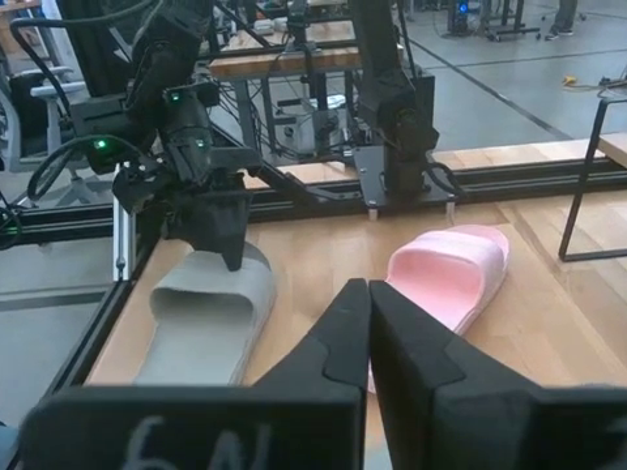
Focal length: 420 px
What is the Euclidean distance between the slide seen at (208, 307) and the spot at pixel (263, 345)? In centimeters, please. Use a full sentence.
distance from the slide seen at (208, 307) to the spot at pixel (263, 345) is roughly 6.9 centimeters
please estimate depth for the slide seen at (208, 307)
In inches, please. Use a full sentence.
Relative to the camera, the slide seen at (208, 307) sits at a depth of 16.8 inches.
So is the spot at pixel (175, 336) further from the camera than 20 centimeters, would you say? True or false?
true
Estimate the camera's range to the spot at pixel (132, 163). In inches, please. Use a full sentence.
In camera coordinates, the spot at pixel (132, 163) has a depth of 16.3 inches.
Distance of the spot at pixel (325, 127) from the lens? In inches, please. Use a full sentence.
The spot at pixel (325, 127) has a depth from the camera of 111.8 inches.
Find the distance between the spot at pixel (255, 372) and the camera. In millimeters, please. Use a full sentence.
Seen from the camera, the spot at pixel (255, 372) lies at a depth of 378 millimeters.
